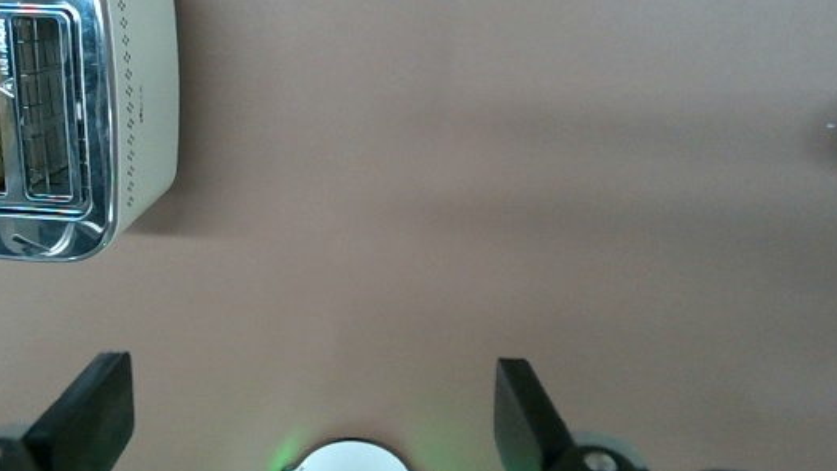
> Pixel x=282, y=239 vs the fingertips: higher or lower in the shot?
Higher.
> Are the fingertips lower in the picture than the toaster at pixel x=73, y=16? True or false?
True.
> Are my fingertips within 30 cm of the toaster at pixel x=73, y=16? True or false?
False.
